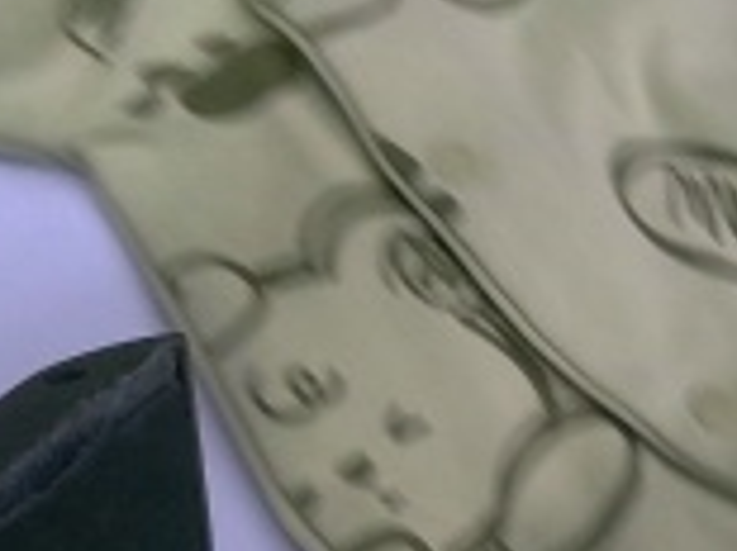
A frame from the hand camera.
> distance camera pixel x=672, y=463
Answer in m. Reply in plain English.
Pixel x=672, y=463 lies at roughly 0.162 m from the camera.
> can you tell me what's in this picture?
it's a blurry close-up of beige fabric with cartoon animal drawings and a raised seam, on a pale surface with a dark gripper tip at the lower left.
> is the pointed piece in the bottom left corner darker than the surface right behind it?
yes, it's much darker than the pale surface behind it.
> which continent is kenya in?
kenya is in africa.
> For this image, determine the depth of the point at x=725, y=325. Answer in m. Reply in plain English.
The point at x=725, y=325 appears at a camera distance of 0.177 m.
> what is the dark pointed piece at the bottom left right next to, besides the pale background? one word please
fabric
